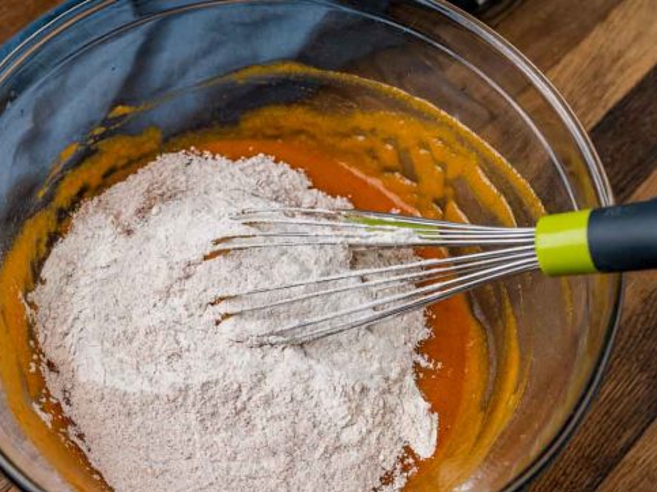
Edge to edge, the green handle accent near (563, 243) spans 2.3 cm.
